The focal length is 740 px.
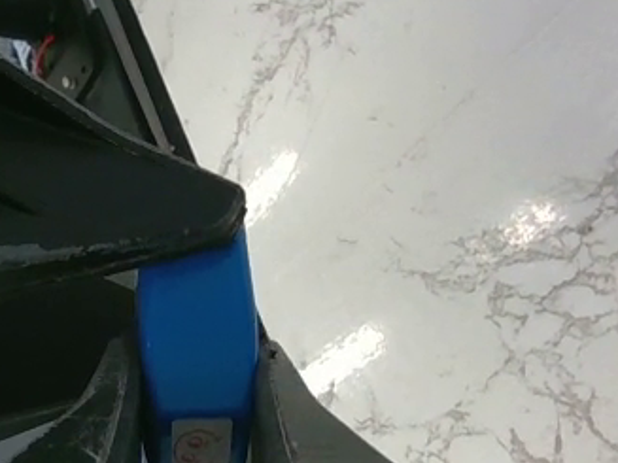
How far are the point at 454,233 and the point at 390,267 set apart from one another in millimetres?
38

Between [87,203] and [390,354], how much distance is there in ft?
0.811

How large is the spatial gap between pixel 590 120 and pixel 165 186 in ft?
0.671

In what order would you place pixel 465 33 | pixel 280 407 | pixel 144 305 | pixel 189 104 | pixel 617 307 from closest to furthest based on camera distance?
pixel 280 407 → pixel 144 305 → pixel 617 307 → pixel 465 33 → pixel 189 104

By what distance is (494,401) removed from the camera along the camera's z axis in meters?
0.318

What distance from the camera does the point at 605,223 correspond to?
0.287 m

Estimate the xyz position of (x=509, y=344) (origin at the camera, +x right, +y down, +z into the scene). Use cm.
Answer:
(8.1, 4.7, 31.3)

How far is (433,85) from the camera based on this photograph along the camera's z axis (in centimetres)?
34.1

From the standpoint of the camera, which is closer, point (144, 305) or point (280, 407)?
point (280, 407)

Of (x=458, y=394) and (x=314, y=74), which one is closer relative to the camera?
(x=458, y=394)

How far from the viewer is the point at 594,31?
0.955 feet

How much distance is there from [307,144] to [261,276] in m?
0.081

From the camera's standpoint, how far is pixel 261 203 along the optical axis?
42.3cm

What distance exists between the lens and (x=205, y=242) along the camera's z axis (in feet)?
0.438

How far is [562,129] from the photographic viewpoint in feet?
0.981

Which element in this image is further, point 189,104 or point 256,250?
point 189,104

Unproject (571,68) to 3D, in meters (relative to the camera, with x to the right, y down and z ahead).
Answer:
(0.098, -0.061, 0.296)

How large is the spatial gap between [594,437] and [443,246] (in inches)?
3.85

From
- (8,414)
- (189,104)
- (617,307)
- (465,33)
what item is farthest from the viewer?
(189,104)

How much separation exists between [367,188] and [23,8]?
13.94 inches

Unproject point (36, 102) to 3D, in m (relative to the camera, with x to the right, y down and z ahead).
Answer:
(-0.053, -0.025, 0.140)

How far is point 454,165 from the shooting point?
0.333 meters

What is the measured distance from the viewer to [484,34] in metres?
0.323
